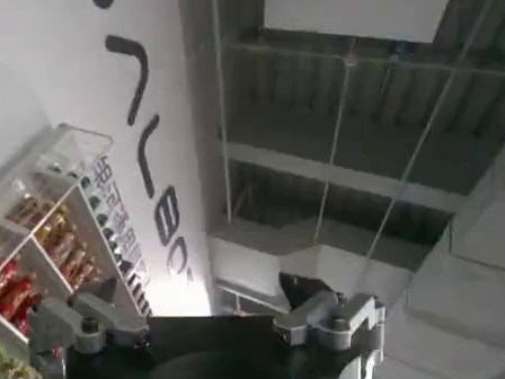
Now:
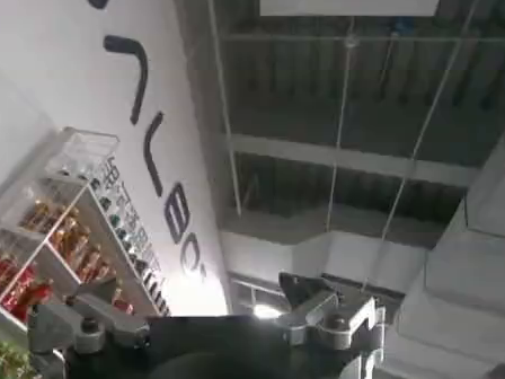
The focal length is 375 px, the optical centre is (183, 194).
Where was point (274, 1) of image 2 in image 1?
[278, 14]
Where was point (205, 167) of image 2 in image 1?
[199, 172]
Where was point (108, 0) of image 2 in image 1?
[113, 0]
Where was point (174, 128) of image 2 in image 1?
[170, 131]
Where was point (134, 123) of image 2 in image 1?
[131, 123]
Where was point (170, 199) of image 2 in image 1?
[161, 201]
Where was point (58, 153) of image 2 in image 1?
[50, 149]
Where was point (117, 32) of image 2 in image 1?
[120, 32]
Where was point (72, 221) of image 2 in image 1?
[60, 217]
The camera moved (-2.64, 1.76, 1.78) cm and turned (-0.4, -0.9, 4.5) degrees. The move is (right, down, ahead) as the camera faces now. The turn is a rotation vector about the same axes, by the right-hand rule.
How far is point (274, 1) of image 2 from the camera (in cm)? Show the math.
Same point in image 1: (278, 14)
Lens distortion: small
Corrected for the turn = (278, 14) rotated by (0.4, 0.9, -4.5) degrees = (270, 3)
Disparity in x = 270 − 274 = -4 px, too small to triangulate
Estimated depth ≈ 276.7 cm
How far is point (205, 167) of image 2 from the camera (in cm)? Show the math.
Same point in image 1: (199, 172)
Lens distortion: small
Corrected for the turn = (199, 172) rotated by (0.4, 0.9, -4.5) degrees = (203, 168)
Disparity in x = 203 − 205 = -2 px, too small to triangulate
Estimated depth ≈ 417.8 cm
